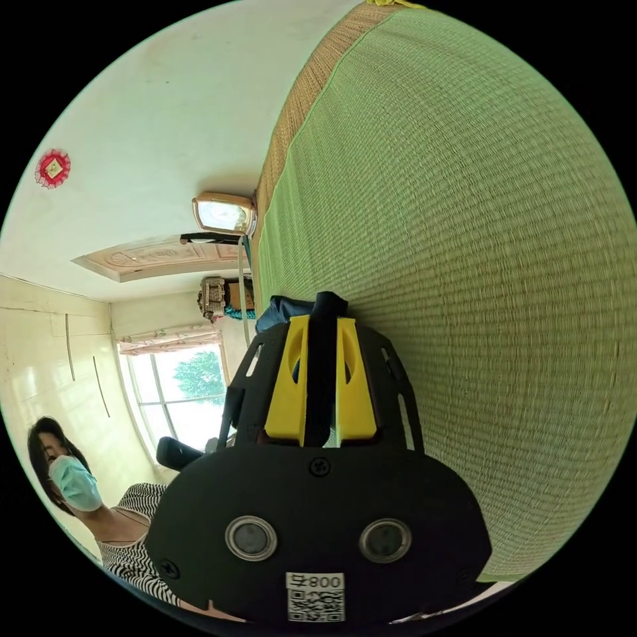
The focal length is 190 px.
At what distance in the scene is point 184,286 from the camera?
2.428 m

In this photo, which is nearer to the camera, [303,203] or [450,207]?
[450,207]

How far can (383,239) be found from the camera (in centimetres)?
17.9

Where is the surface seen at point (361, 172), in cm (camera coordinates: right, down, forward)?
(5.0, -18.9, 18.5)

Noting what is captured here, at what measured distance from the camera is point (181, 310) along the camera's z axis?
2.720m

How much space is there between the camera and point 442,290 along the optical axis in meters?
0.129

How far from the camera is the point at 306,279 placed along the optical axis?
0.377 metres

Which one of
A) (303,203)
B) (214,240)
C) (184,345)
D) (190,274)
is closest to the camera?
(303,203)

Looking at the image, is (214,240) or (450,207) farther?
(214,240)

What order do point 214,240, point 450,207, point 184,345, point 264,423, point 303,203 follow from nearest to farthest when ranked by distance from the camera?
point 264,423 < point 450,207 < point 303,203 < point 214,240 < point 184,345

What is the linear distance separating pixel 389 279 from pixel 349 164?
0.584 feet

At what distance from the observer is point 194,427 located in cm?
289.9

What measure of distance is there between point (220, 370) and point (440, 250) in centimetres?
370.0

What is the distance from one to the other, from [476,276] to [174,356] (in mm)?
3912

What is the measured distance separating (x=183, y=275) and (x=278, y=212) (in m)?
2.184

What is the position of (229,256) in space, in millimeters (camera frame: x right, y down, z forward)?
(-1060, -773, 1919)

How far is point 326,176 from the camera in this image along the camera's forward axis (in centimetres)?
25.4

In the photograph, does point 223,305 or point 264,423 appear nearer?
point 264,423

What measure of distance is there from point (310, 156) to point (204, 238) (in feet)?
4.269

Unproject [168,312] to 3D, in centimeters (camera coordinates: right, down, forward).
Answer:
(-269.0, -20.1, 261.0)

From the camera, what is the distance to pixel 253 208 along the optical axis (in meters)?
0.836

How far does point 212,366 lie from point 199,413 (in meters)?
1.039

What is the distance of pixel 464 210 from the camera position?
0.098m
